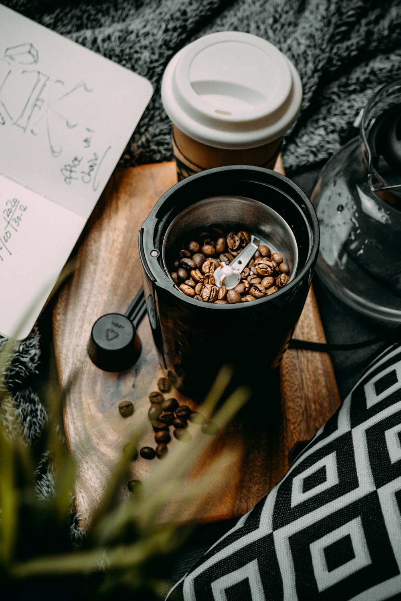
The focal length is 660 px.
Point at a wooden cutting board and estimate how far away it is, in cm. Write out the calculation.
Location: (107, 389)
Endpoints: (80, 245), (263, 495)
Apparent size = sqrt((263 - 80)^2 + (495 - 245)^2) = 310 px
True size ≈ 20.7 cm
Distance = focal length * true size / apparent size = 660 * 20.7 / 310 = 44.1 cm
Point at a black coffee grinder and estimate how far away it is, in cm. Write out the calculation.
Location: (239, 322)
Endpoints: (198, 398), (250, 167)
Apparent size = sqrt((250 - 198)^2 + (398 - 167)^2) = 237 px
True size ≈ 13.1 cm
Distance = focal length * true size / apparent size = 660 * 13.1 / 237 = 36.5 cm
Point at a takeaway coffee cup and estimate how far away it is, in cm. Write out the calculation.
Location: (229, 101)
Endpoints: (179, 179), (270, 43)
Apparent size = sqrt((270 - 179)^2 + (179 - 43)^2) = 164 px
True size ≈ 10.3 cm
Distance = focal length * true size / apparent size = 660 * 10.3 / 164 = 41.5 cm
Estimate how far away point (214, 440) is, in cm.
42.7
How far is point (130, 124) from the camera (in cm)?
50.1
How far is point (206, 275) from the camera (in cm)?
38.3
